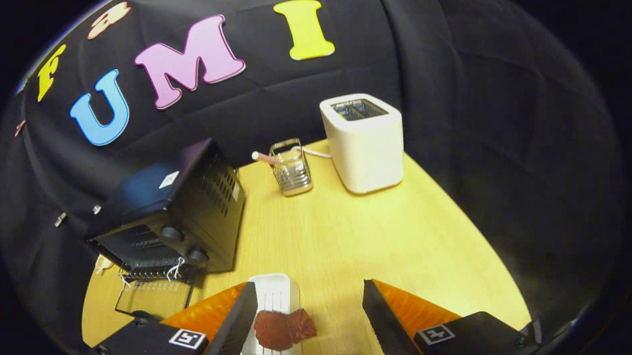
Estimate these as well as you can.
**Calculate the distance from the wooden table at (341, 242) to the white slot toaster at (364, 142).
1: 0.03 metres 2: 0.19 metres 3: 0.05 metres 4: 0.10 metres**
2: 0.19 metres

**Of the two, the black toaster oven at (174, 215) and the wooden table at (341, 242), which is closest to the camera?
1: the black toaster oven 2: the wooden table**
1: the black toaster oven

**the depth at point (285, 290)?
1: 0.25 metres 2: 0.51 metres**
1: 0.25 metres

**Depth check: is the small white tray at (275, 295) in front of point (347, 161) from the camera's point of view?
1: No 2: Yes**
2: Yes

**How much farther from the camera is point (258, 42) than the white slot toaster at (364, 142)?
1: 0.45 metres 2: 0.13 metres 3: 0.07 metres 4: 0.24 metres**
4: 0.24 metres

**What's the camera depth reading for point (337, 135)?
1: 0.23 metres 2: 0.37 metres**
2: 0.37 metres

